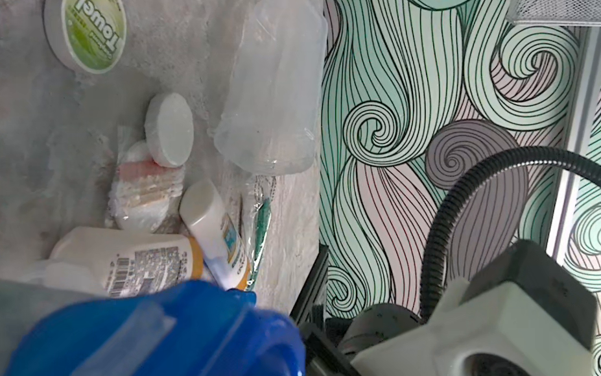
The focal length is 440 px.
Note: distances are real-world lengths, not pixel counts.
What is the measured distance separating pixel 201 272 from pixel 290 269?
325 millimetres

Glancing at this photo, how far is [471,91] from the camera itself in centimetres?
71.6

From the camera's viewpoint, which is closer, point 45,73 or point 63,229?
point 45,73

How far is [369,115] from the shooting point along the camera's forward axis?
2.538 ft

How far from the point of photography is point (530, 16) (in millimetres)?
620

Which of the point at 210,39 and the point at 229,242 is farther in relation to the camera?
the point at 229,242

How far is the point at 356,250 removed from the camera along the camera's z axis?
875 millimetres

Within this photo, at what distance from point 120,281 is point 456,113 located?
64.0 cm

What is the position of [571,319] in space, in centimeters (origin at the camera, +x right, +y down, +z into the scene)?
(7.9, 3.5, 12.9)

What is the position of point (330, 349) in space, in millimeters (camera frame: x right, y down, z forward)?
(13, 62, 190)

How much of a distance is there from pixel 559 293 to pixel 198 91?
26.3 centimetres

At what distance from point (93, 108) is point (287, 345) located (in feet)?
0.55

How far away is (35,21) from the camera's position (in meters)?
0.18

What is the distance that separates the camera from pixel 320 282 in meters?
0.84

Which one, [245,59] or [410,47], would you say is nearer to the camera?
[245,59]

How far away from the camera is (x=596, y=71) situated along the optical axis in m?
0.66

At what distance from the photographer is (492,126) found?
0.73m

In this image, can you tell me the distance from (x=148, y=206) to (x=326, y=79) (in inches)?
21.58

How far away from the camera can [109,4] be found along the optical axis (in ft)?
0.70

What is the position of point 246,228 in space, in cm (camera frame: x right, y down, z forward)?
(-5.3, 3.5, 43.0)

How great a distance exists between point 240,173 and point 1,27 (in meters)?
0.24

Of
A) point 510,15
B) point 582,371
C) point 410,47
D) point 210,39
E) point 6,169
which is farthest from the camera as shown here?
point 410,47

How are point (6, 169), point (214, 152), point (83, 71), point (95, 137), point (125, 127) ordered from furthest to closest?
point (214, 152) > point (125, 127) > point (95, 137) > point (83, 71) > point (6, 169)
